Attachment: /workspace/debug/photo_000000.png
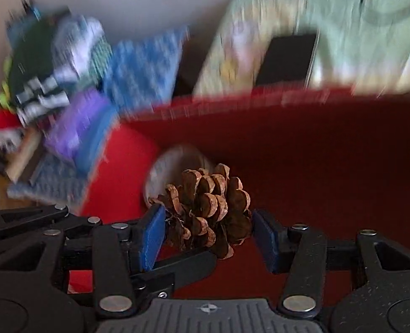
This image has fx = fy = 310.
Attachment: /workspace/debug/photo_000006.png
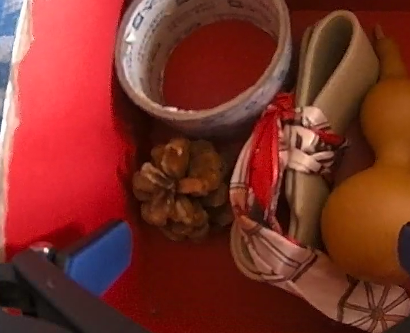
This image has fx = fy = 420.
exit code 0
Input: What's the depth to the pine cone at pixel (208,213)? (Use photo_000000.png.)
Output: 128 millimeters
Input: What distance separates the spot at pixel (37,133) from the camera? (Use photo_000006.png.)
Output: 134 millimeters
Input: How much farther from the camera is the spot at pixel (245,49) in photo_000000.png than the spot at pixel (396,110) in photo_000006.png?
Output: 198 millimeters
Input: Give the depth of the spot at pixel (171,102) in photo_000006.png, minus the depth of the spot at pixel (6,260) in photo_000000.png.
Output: 170 millimeters
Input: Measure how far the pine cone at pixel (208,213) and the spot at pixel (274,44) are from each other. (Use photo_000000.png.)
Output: 284 millimeters
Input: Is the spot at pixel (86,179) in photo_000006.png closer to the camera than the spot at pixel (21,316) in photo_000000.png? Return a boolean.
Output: False
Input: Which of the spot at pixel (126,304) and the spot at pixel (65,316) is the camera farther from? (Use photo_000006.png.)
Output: The spot at pixel (126,304)
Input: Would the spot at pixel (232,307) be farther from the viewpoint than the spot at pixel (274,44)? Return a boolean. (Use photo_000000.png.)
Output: False
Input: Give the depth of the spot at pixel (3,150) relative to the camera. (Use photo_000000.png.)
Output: 764 millimeters
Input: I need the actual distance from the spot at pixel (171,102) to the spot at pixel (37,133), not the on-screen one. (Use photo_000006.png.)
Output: 115 millimeters
